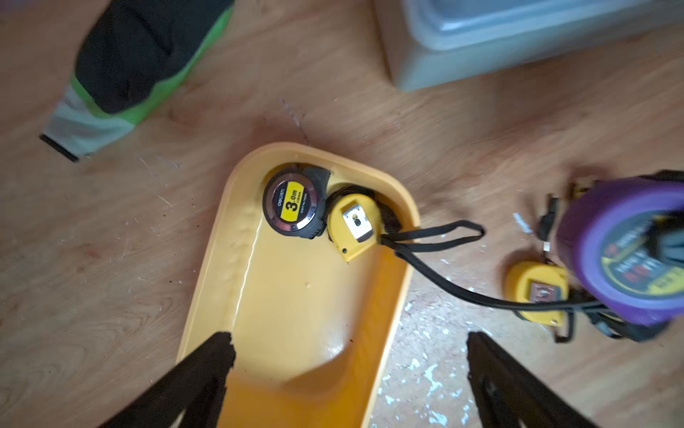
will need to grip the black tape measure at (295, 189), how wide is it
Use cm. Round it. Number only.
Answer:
6
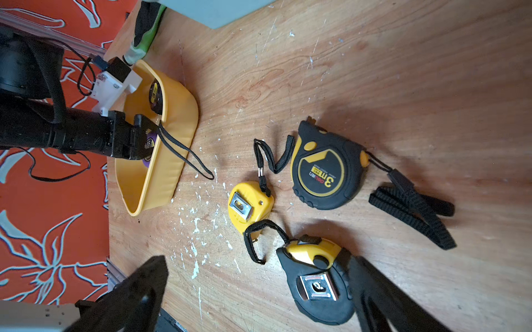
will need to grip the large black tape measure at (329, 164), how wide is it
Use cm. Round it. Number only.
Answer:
6
